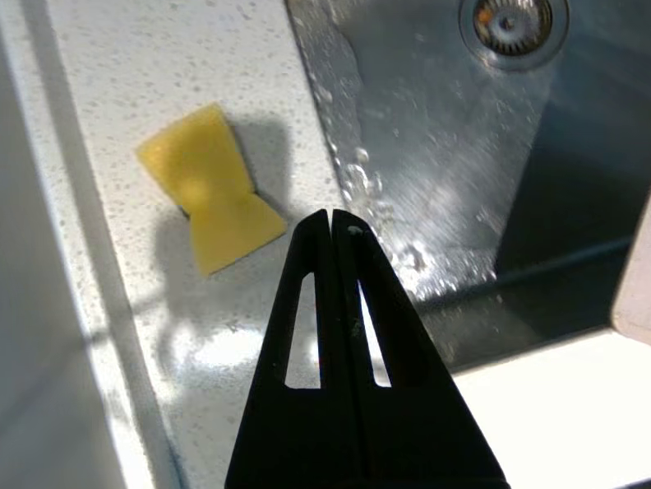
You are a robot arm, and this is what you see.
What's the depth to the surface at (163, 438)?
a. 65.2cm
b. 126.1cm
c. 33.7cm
c. 33.7cm

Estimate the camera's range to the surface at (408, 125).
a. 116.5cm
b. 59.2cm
b. 59.2cm

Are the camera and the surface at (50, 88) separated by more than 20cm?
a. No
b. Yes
b. Yes

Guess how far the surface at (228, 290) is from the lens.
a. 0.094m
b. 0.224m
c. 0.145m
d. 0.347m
d. 0.347m

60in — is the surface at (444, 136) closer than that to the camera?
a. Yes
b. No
a. Yes

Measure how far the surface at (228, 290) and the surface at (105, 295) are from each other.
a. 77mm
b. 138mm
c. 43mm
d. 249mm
a. 77mm

